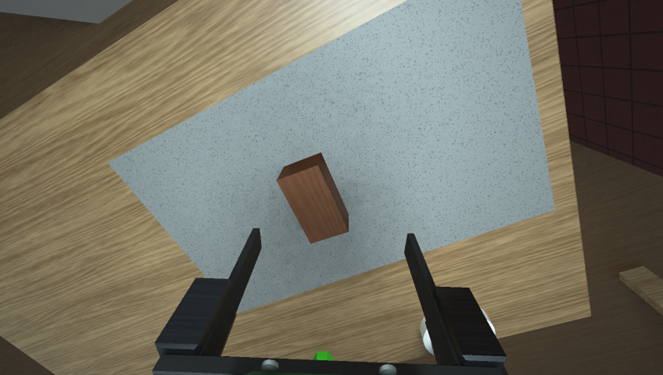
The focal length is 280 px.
1. Does the block at (x=314, y=198) lie beyond 0.1 m of the camera? Return JSON.
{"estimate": true}
2. Can you tell how far the surface at (x=506, y=35) is from the camera? Report lengths in meters. Return JSON.
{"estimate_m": 0.227}
3. what depth is the surface at (x=184, y=191) at
Report lengths in meters. Return JSON.
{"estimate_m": 0.304}
4. Am I right that the surface at (x=501, y=77) is closer to the camera than the surface at (x=184, y=262), or not? Return JSON.
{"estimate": true}
5. Who's farther from the camera here, the surface at (x=265, y=286) or the surface at (x=315, y=158)? Return JSON.
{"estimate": "surface at (x=265, y=286)"}
